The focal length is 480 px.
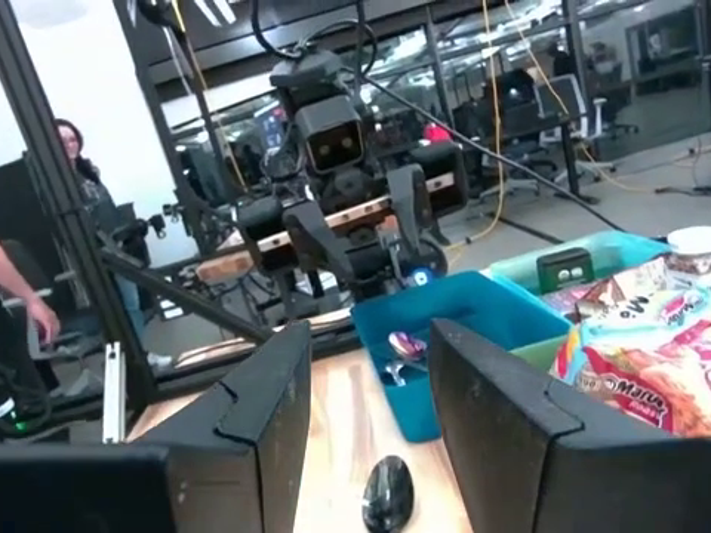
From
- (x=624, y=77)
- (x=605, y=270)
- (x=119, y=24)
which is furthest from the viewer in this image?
(x=624, y=77)

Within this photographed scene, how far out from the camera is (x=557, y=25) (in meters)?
4.330

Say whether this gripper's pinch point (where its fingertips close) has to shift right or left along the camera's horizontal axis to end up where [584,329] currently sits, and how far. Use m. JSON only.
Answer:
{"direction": "right", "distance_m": 0.154}

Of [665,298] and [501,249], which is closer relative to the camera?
[665,298]

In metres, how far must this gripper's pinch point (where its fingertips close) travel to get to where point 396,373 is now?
0.481

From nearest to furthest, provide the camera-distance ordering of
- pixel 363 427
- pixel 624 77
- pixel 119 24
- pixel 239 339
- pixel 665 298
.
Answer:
pixel 665 298 < pixel 363 427 < pixel 239 339 < pixel 119 24 < pixel 624 77

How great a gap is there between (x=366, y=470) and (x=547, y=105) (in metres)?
4.572

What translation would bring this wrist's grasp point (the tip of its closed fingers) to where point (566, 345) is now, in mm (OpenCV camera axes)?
(157, 43, 270)

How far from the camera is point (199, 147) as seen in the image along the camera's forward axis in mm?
3135

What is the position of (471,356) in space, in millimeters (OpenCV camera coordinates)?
(20, 16, 85)

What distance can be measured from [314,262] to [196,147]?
119.80 inches

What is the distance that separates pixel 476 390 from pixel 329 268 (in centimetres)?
29.3

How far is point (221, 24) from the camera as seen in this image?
141.95 inches

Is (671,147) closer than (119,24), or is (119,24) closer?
(119,24)

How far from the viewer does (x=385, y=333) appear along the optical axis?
67.7 centimetres

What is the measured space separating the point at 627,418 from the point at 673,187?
461.1cm

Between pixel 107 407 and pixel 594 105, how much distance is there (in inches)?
194.35

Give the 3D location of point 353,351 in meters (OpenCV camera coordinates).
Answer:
(-0.004, 0.122, 0.696)

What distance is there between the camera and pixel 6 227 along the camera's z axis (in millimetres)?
3259

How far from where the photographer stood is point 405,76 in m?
4.246

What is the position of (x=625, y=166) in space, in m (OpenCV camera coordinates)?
(2.577, -0.958, 4.700)

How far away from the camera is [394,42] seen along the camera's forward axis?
164.71 inches

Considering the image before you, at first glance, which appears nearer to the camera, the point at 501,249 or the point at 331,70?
the point at 331,70

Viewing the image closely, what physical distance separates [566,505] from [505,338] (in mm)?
579

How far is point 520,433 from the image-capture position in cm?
6.7

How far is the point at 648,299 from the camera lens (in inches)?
14.98

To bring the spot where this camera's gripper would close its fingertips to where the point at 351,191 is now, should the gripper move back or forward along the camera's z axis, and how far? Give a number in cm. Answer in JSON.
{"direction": "forward", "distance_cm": 28.3}
